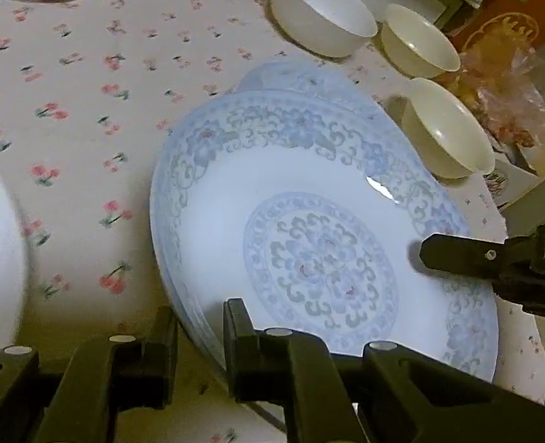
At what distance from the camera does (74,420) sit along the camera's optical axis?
6.4 centimetres

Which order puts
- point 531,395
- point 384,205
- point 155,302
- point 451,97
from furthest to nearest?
point 451,97 → point 531,395 → point 384,205 → point 155,302

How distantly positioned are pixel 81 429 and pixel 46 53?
0.265 meters

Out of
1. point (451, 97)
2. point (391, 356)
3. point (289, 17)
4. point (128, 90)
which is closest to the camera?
point (391, 356)

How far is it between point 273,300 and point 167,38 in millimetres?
233

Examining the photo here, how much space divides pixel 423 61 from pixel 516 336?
0.987 feet

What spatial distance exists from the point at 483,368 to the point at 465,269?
0.155 feet

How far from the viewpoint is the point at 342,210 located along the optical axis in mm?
231

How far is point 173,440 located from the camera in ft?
0.607

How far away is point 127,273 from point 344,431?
0.564 ft

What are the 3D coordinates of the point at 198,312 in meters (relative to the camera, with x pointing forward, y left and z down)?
(0.159, 0.025, 0.031)

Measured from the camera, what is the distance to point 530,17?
0.706 m

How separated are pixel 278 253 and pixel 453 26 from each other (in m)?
0.730

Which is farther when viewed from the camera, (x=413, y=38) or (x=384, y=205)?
(x=413, y=38)

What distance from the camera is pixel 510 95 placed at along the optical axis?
0.703 meters

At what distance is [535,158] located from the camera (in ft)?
2.680

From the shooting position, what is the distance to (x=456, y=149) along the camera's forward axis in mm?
458

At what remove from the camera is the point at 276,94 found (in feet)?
0.709

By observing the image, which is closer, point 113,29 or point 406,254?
point 406,254

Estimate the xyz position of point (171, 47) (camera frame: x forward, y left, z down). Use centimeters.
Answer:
(32.8, 7.1, -12.8)

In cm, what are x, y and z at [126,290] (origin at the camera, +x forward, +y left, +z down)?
(21.5, 6.8, 3.3)

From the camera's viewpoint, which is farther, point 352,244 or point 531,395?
point 531,395

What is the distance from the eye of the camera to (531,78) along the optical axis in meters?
0.724
